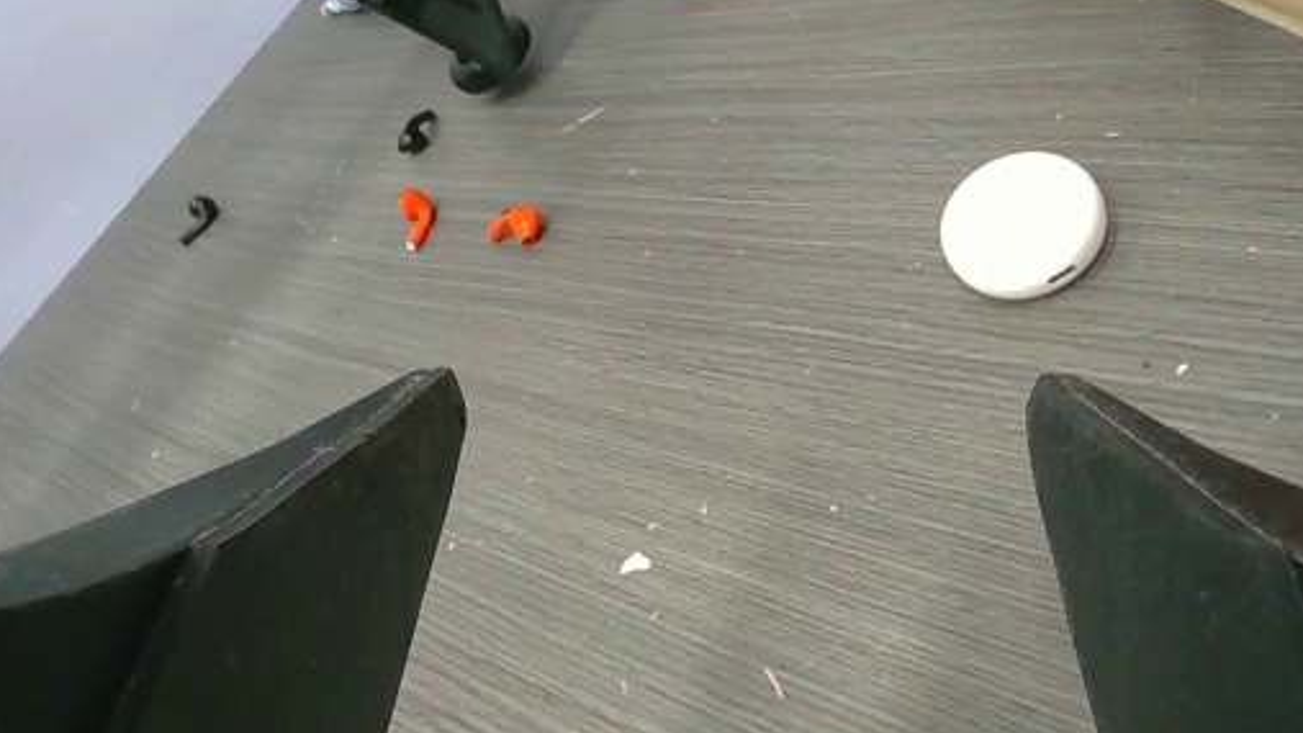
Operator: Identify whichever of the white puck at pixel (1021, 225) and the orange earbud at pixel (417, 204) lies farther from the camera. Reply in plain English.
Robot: Seen from the camera, of the white puck at pixel (1021, 225) and the orange earbud at pixel (417, 204) the further one is the orange earbud.
